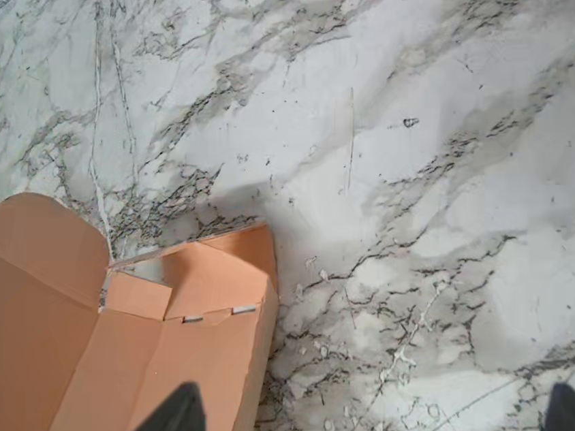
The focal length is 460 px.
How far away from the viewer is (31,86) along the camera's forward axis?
1.842ft

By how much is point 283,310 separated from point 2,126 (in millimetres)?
473

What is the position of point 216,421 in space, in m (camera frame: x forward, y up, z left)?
(0.243, -0.089, 0.030)

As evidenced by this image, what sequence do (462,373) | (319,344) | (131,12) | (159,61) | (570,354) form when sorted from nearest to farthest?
(570,354) → (462,373) → (319,344) → (159,61) → (131,12)

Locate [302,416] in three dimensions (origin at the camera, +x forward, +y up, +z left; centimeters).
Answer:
(26.2, -9.8, -1.1)

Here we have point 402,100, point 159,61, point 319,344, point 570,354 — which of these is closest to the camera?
point 570,354

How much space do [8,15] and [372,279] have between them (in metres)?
0.62

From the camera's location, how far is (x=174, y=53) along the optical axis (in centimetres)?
38.7

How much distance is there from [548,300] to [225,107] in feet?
0.79

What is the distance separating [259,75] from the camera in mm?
314

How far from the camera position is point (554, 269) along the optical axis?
0.18 metres

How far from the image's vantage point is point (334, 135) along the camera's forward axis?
266 millimetres

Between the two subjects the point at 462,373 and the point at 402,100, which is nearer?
the point at 462,373

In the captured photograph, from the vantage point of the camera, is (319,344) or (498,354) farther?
(319,344)

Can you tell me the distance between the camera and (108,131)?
43.7 cm

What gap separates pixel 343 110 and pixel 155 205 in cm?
17.7

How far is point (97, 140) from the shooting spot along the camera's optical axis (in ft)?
1.47

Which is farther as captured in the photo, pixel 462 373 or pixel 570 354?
pixel 462 373

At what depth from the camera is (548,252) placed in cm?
18.1

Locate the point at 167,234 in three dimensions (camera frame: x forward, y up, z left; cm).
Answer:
(36.1, -1.0, 8.2)

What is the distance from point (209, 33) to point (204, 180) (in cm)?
10.8

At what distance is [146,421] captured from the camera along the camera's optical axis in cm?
9.4

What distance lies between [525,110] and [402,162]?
2.65 inches
